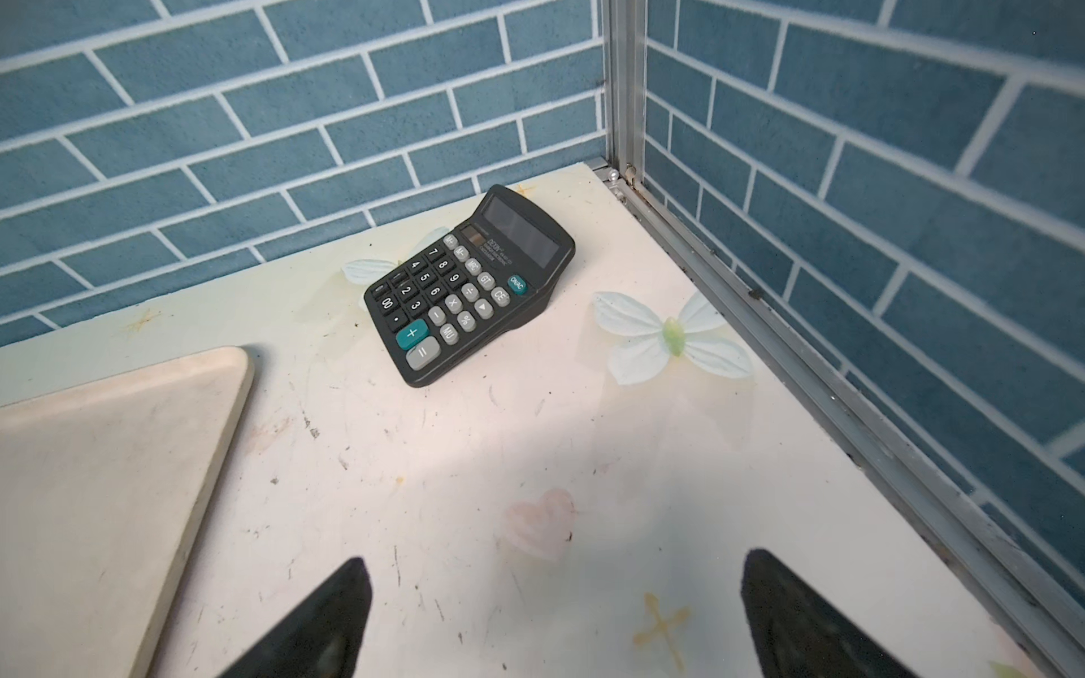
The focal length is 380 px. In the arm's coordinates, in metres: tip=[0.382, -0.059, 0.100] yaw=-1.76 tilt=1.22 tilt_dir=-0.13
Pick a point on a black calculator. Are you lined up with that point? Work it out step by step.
Black calculator: at (469, 287)
Going straight down, the gripper lands at: (583, 638)
Gap right in the picture: about -0.066 m
Gap up in the picture: about 0.197 m
Picture right, in the arm's axes = (cos(yaw), sin(yaw)) = (cos(-1.76), sin(-1.76)) = (-0.188, -0.982)
Picture up, in the arm's axes = (-sin(yaw), cos(yaw)) = (0.982, -0.188)
Move = gap right * picture right + gap up * picture up = -0.066 * (-0.188, -0.982) + 0.197 * (0.982, -0.188) = (0.206, 0.028) m
Target = tip + move = (0.382, -0.059) + (0.206, 0.028) = (0.588, -0.031) m
Distance to move = sqrt(0.206^2 + 0.028^2) = 0.208 m
Lined up (within 0.02 m)? 0.208 >= 0.02, so no
